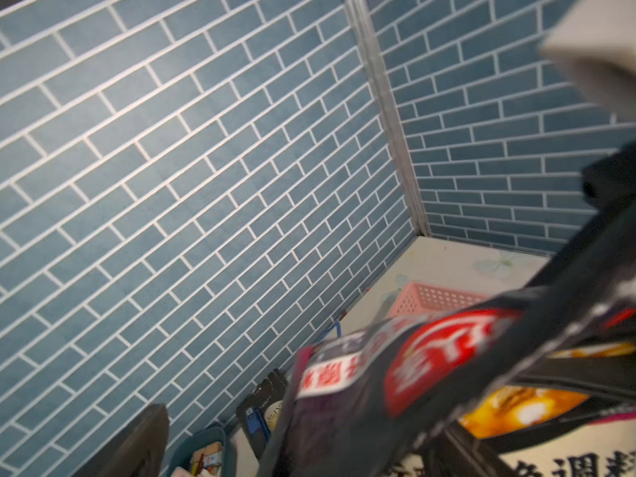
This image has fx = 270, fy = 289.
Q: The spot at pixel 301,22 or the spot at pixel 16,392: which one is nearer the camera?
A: spot at pixel 16,392
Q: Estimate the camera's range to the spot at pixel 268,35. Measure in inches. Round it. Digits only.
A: 23
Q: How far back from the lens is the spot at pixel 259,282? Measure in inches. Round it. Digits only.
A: 26
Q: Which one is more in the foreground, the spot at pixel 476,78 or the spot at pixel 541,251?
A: spot at pixel 476,78
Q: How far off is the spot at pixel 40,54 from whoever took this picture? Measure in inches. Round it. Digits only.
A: 15
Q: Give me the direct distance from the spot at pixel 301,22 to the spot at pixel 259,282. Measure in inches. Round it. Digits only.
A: 22
